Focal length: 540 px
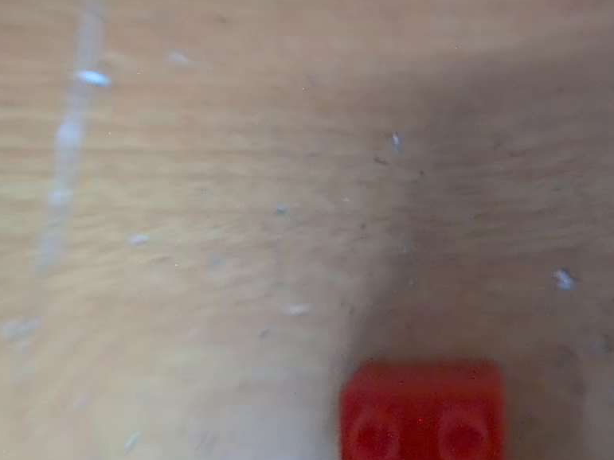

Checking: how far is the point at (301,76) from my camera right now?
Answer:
12.5 cm
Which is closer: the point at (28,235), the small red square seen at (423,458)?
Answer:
the small red square seen at (423,458)
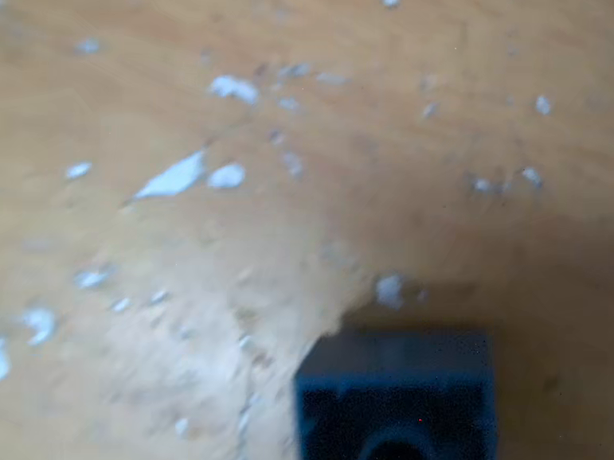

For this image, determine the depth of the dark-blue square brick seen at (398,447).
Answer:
9.2 cm
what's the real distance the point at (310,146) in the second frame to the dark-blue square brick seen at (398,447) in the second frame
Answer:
5.3 cm
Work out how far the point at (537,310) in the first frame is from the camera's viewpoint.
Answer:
10.9 cm
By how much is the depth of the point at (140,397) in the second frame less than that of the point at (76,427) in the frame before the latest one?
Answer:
2.0 cm
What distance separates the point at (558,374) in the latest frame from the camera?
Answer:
9.6 cm
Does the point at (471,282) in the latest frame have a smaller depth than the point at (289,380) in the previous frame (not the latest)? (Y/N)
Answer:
Y
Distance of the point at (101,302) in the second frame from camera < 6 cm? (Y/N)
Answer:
N
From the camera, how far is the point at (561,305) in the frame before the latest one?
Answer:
10.8 cm
